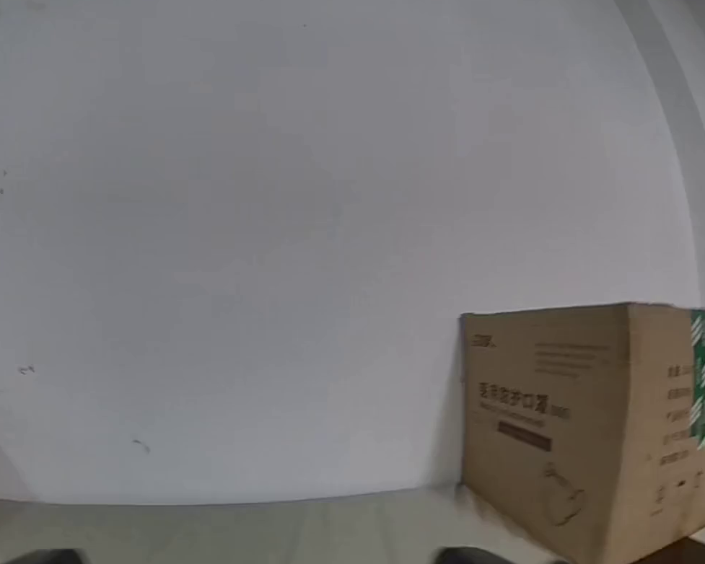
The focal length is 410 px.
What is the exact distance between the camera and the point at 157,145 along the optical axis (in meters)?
1.045

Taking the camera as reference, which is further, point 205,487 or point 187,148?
point 187,148

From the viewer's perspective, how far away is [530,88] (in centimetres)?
140.6

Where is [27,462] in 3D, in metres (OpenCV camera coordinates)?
(-0.910, 0.486, 0.817)

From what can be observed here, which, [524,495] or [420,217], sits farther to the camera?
[420,217]

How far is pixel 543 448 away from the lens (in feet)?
2.636

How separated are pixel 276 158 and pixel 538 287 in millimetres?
902

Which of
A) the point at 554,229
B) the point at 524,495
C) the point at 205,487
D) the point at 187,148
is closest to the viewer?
the point at 524,495

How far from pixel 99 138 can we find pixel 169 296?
53.5cm

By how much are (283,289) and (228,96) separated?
606 mm

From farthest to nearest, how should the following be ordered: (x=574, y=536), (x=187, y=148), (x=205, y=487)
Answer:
(x=187, y=148) → (x=205, y=487) → (x=574, y=536)

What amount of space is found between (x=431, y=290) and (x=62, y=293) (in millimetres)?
1041

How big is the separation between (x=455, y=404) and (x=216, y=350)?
2.320 ft

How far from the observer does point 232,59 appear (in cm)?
113.7

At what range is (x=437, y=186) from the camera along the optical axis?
1.235 metres

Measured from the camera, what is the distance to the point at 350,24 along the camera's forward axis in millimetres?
1255

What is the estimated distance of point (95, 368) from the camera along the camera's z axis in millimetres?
920

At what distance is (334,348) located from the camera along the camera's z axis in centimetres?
109.2

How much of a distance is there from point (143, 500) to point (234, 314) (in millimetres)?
588

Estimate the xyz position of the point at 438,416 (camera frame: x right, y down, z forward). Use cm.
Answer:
(26.2, 38.0, 114.7)

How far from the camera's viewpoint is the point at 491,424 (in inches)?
40.09

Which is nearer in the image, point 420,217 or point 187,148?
point 187,148

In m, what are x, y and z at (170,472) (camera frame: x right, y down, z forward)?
(-0.478, 0.506, 0.930)
